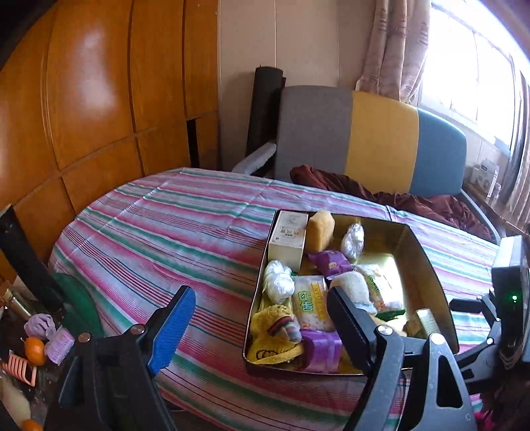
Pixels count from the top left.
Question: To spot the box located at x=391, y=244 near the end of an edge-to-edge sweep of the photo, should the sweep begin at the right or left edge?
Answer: Left.

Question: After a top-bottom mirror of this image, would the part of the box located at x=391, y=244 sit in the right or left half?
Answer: Right.

